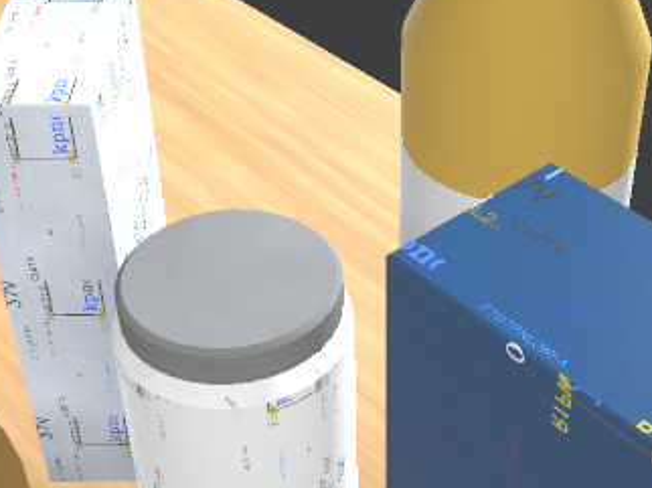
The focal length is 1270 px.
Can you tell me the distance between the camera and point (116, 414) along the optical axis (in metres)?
0.47

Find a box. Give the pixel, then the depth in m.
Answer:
(67, 199), 0.408 m

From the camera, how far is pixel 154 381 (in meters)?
0.39

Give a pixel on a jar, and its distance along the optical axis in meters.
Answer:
(239,399), 0.384 meters

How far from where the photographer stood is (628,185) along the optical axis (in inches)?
15.54

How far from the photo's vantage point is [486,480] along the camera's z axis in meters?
0.30
